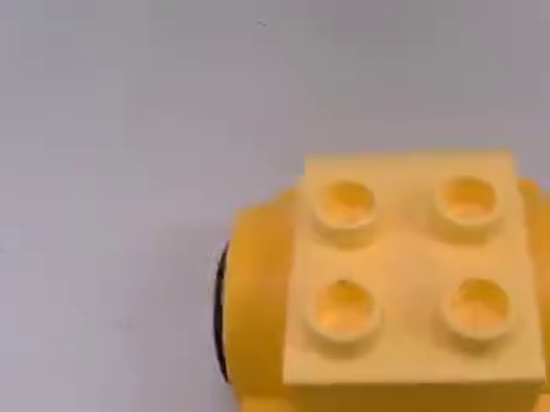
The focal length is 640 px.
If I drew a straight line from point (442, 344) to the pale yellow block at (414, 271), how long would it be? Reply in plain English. About 11 mm.
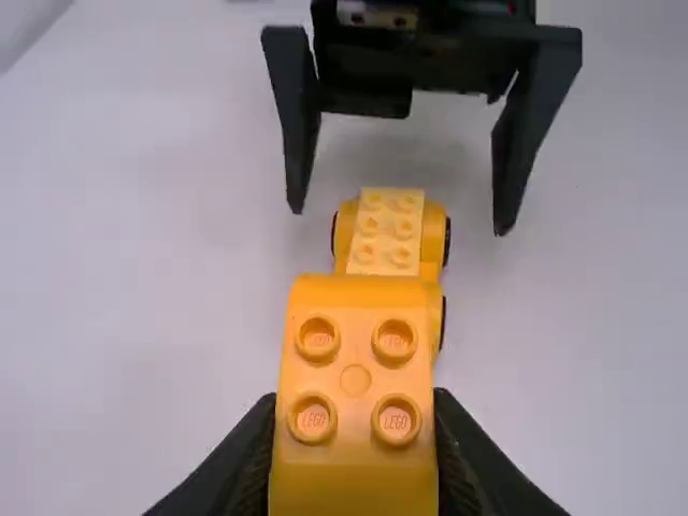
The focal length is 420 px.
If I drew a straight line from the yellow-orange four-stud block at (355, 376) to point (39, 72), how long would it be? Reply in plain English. About 459 mm.
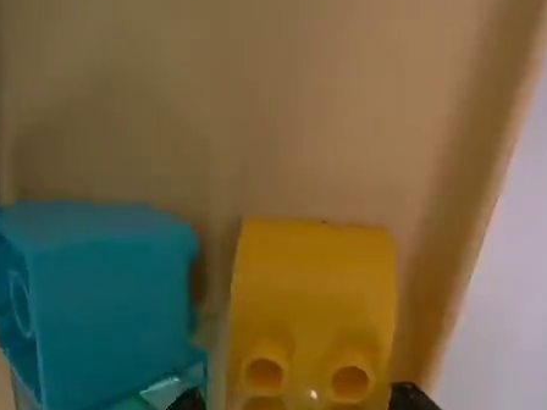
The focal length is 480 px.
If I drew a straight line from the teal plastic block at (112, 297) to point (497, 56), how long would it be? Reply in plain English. About 88 mm.
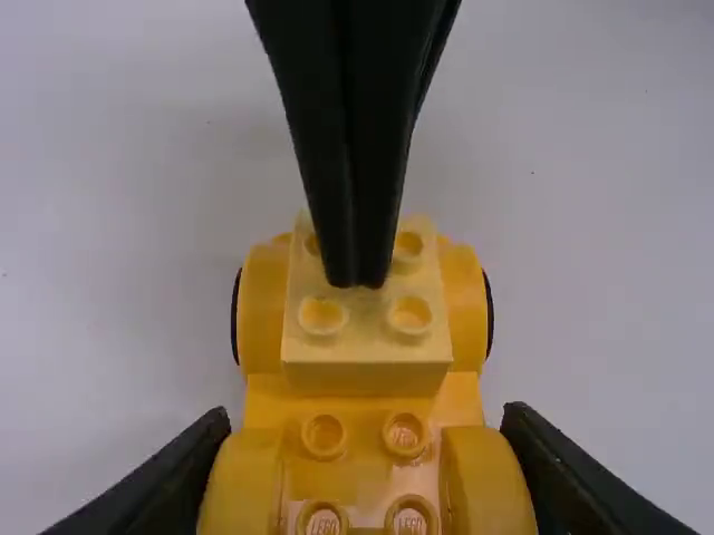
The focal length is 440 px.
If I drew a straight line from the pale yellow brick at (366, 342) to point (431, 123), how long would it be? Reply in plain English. About 133 mm.
